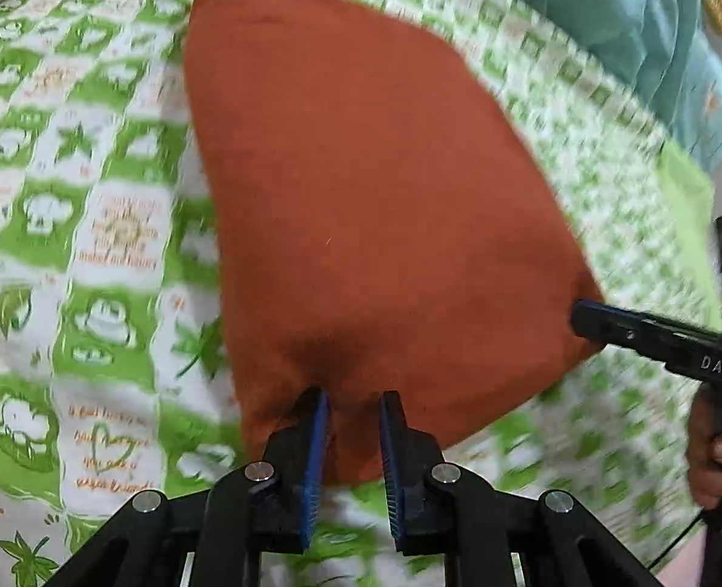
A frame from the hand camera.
Q: Please report the distance between the lens and the orange cloth seen at (360, 201). Answer in cm. Use a full sentence.
A: The orange cloth seen at (360, 201) is at a depth of 14.4 centimeters.
Q: depth of the point at (443, 54)
Answer in cm. Use a full sentence.
A: From the viewpoint of this photo, the point at (443, 54) is 24.1 centimeters away.
Q: Which one is more distant from the lens: the point at (238, 364) or the point at (649, 444)? Use a full sentence.
A: Ranking the point at (238, 364) and the point at (649, 444) by depth, the farther comes out as the point at (649, 444).
Q: Tell me the distance between the camera and the point at (159, 371). Answer in cm. Use a full sentence.
A: From the viewpoint of this photo, the point at (159, 371) is 11.8 centimeters away.
Q: Is distance camera to the point at (43, 288) smaller than 22 centimeters? (yes/no)
A: Yes.
Q: how far the orange cloth seen at (360, 201) from the point at (450, 230)
Answer in cm. Use a full sentence.
A: distance from the orange cloth seen at (360, 201) to the point at (450, 230) is roughly 4.4 centimeters
Q: distance from camera to the point at (450, 230), in cm? Use a full sentence.
A: From where the picture was taken, the point at (450, 230) is about 16.1 centimeters away.
